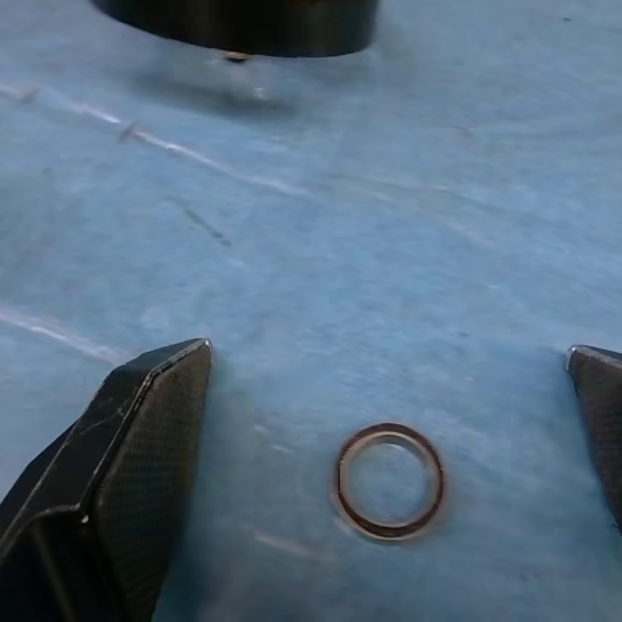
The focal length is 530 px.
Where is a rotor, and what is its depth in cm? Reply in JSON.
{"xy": [233, 14], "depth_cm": 12.9}
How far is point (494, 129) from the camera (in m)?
0.155
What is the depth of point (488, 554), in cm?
8.9
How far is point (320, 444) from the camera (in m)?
0.099
